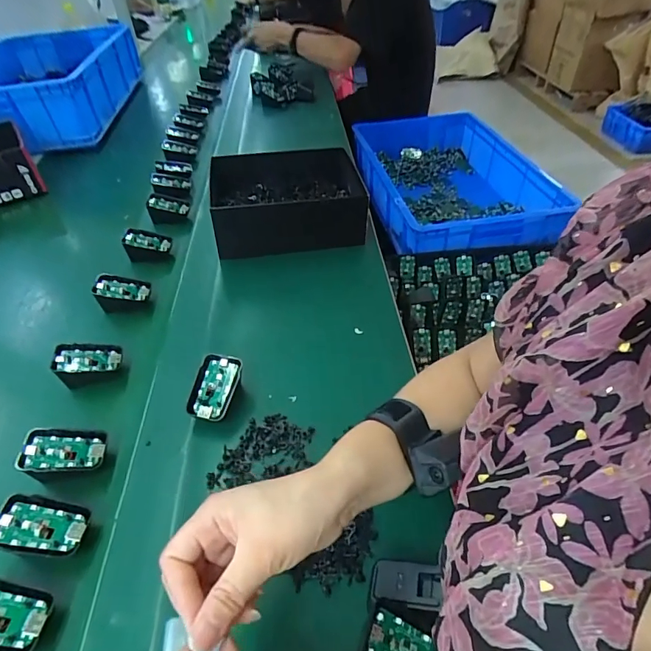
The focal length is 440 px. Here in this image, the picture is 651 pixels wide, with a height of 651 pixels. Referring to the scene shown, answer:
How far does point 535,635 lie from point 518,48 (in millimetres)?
2873

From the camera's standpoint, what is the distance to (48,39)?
1107 millimetres

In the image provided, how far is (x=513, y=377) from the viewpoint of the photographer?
23.4 centimetres

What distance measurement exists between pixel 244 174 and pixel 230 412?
0.43 metres

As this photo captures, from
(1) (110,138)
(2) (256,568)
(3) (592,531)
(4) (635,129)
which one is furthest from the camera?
(4) (635,129)

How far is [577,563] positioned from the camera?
0.18 meters

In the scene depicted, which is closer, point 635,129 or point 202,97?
point 202,97

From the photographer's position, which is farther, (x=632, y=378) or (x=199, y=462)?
(x=199, y=462)

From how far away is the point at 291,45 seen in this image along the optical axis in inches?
44.84

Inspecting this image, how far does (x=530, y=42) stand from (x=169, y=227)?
241.3 centimetres

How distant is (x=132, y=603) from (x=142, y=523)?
0.06 metres

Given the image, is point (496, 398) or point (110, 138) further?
point (110, 138)

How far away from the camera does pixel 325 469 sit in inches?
11.26

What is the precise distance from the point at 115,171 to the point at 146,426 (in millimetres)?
634

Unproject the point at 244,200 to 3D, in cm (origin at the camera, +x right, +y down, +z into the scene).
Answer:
(-13.2, -20.4, 71.4)

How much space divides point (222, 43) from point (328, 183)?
1.07 metres

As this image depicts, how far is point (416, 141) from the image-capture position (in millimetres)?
1295

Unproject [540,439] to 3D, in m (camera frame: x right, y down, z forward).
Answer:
(0.110, 0.058, 0.223)

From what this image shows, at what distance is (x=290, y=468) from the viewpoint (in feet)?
1.35

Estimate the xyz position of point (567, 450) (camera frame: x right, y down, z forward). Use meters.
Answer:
(0.118, 0.061, 0.214)

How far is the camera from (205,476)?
0.41 metres

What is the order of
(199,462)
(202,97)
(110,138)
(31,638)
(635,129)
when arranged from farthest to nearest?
(635,129) → (202,97) → (110,138) → (199,462) → (31,638)

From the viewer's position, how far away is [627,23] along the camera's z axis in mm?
1899
